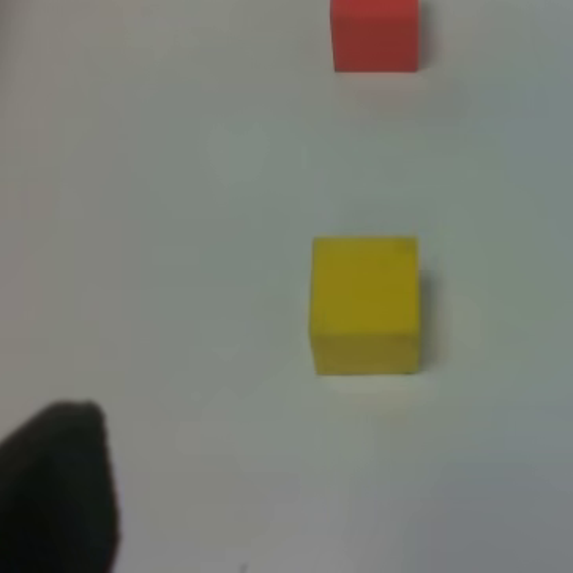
Operator: If you spun the picture half a turn, which of the red block @ (374, 8) or the yellow block @ (367, 303) would sit higher in the frame?
Robot: The yellow block
Operator: Moving sideways, through which edge could the red block @ (374, 8) leave the frame after the shorter trip: left or right?
Robot: Right
